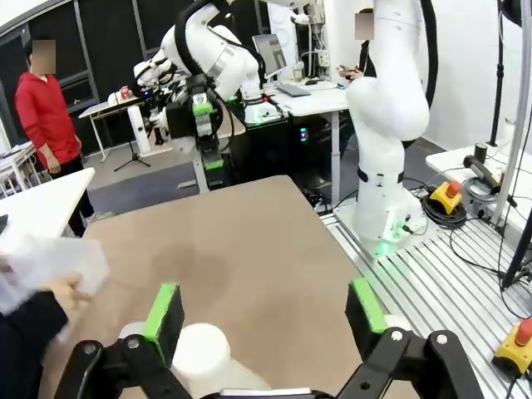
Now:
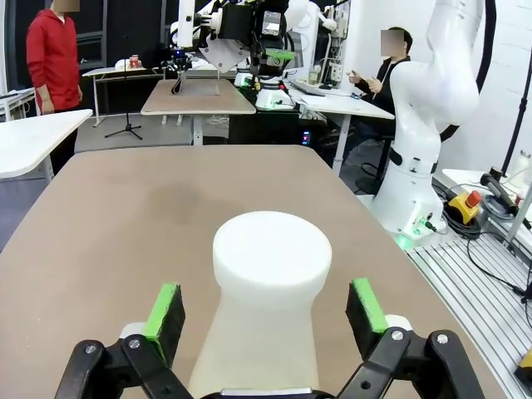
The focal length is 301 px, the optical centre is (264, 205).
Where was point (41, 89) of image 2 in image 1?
[43, 148]
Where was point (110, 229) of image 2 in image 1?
[130, 296]
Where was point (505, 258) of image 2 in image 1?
[493, 242]
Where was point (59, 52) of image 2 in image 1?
[50, 111]
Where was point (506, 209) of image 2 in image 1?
[491, 189]
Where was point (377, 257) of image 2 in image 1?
[337, 286]
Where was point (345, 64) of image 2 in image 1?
[329, 49]
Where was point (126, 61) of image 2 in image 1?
[117, 94]
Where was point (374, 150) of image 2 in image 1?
hidden
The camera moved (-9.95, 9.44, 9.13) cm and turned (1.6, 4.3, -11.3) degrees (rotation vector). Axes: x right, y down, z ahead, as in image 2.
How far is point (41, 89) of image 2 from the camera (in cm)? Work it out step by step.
In image 1: (43, 148)
Lens distortion: too large to triangulate
Estimated depth ≈ 139.9 cm
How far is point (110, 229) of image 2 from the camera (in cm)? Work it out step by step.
In image 1: (130, 296)
Lens distortion: too large to triangulate
Estimated depth ≈ 39.5 cm
